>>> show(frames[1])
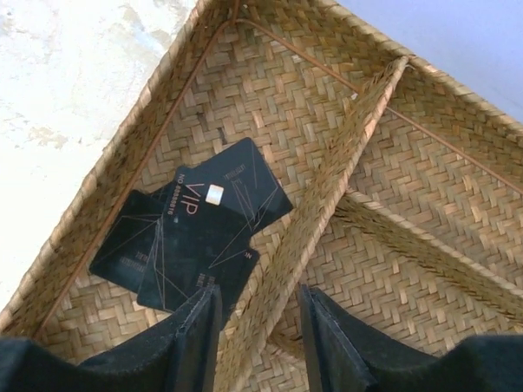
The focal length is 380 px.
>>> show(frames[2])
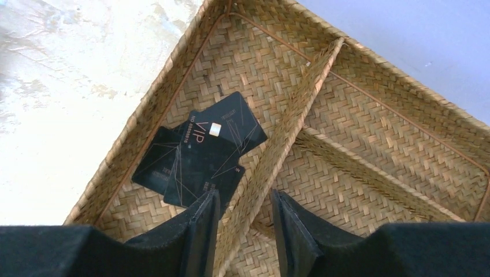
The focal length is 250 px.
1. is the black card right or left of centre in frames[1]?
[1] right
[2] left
[2] left
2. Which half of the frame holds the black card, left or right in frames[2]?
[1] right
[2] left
[2] left
